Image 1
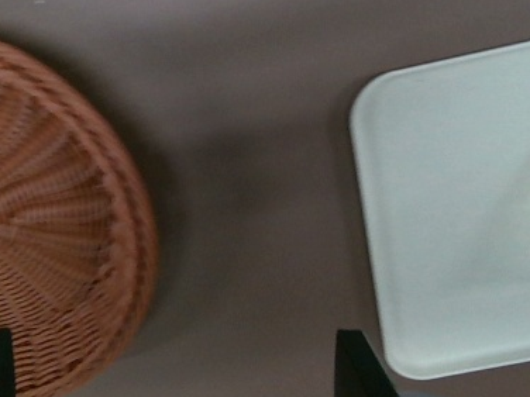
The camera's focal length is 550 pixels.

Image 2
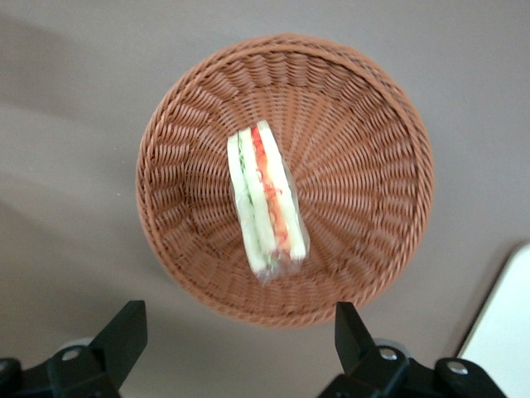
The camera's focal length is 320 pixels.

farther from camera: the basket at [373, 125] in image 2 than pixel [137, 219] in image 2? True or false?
False.
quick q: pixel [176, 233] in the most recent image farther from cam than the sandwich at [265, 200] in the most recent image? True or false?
True.
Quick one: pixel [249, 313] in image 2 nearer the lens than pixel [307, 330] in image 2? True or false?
True.
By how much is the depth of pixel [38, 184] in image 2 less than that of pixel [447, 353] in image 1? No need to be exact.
11cm.
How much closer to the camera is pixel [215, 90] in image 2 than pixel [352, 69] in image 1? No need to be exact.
5cm.
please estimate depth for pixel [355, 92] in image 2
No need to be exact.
31cm.
